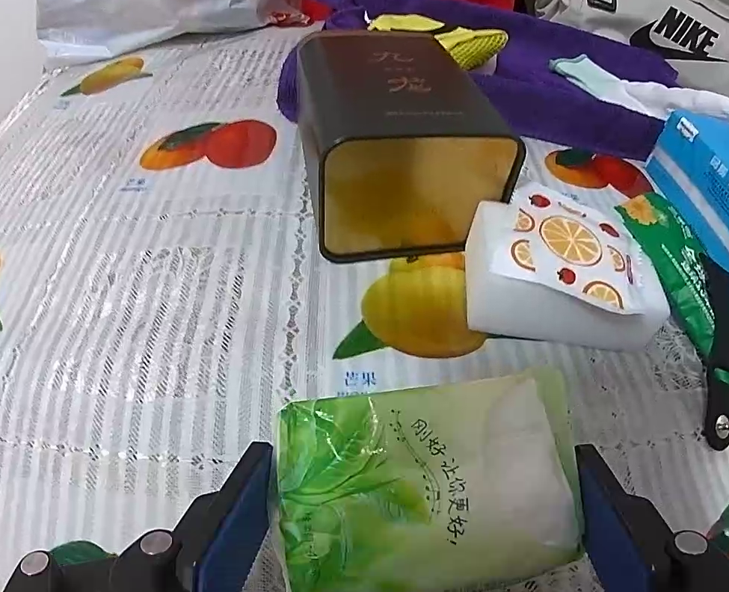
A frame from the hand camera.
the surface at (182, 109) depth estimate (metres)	0.28
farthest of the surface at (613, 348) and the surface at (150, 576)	surface at (613, 348)
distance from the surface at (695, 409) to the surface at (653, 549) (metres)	0.13
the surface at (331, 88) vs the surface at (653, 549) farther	surface at (331, 88)
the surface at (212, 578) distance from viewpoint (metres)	0.07
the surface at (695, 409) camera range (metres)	0.16
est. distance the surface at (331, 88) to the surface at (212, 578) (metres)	0.17
